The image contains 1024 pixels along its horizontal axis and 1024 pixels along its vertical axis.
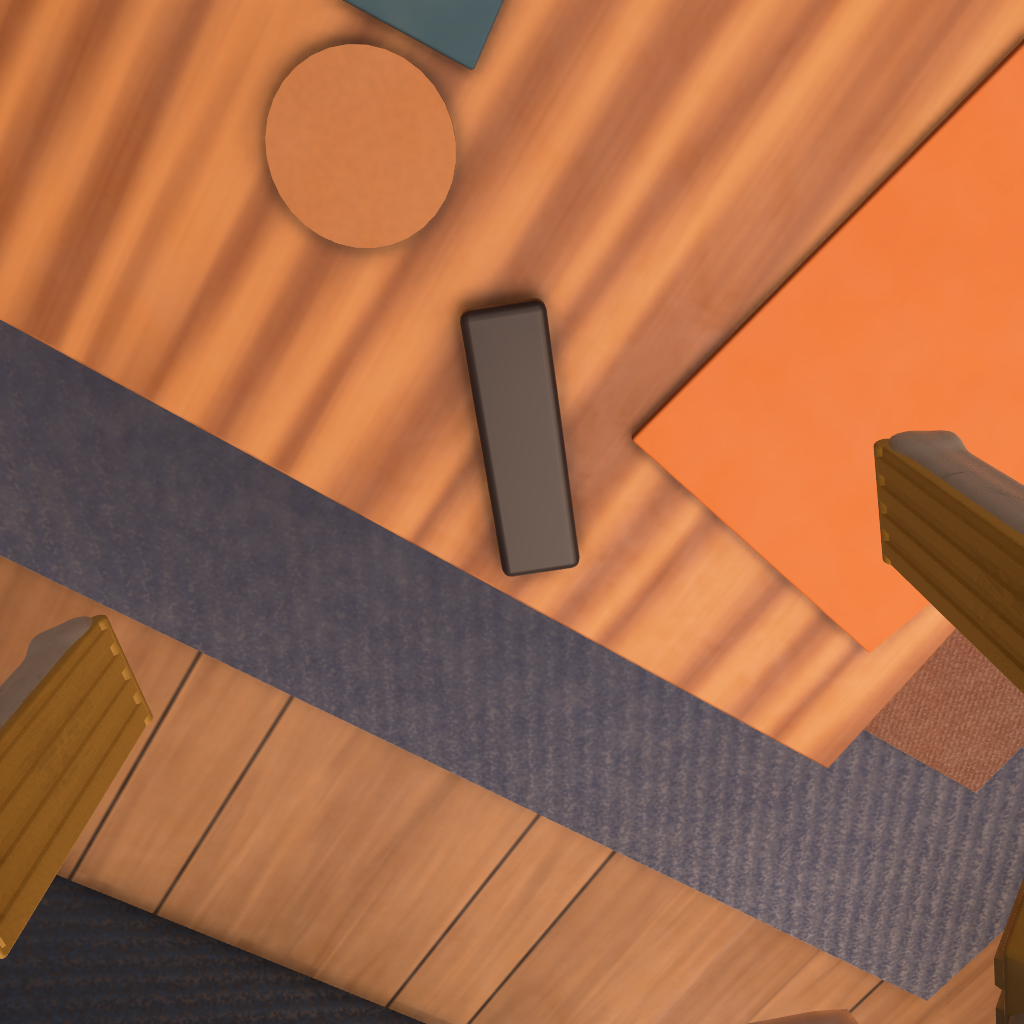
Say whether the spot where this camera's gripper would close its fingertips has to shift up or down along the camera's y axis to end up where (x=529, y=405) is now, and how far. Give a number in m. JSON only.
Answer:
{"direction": "up", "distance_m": 0.076}

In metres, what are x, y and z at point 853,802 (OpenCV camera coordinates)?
(0.483, 0.411, 1.283)

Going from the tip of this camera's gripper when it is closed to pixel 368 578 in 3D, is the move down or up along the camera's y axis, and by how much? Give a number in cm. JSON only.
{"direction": "down", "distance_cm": 6.9}

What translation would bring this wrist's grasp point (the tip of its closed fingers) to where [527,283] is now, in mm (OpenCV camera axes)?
(12, -145, 348)

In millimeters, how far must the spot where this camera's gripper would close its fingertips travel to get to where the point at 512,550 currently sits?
394

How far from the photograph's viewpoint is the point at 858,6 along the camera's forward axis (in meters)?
0.471

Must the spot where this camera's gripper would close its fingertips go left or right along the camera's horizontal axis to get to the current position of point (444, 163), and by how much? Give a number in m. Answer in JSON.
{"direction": "left", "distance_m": 0.033}

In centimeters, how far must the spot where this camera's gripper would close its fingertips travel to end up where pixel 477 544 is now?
41.1

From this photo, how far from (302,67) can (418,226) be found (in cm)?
9.6

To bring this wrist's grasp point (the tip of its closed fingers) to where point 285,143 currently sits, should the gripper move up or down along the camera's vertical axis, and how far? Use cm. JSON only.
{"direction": "up", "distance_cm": 20.7}

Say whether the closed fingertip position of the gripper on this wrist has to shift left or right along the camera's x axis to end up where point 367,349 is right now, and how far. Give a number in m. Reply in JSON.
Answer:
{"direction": "left", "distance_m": 0.081}

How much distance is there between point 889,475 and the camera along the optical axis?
15.7cm

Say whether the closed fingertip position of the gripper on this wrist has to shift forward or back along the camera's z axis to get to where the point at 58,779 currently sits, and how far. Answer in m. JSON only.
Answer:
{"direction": "back", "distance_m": 0.026}

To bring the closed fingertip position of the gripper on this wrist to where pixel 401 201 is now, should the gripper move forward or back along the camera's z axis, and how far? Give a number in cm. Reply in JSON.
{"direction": "forward", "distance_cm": 31.7}

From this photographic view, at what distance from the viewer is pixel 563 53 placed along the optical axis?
47.5 cm

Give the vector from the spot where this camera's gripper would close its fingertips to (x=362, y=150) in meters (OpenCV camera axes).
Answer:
(-0.076, -0.204, 0.307)

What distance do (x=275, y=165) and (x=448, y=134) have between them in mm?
93

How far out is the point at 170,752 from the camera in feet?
4.024

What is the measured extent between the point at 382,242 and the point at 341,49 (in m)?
0.096

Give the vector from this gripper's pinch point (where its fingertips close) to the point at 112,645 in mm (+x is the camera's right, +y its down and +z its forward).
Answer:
(-72, 11, -2)
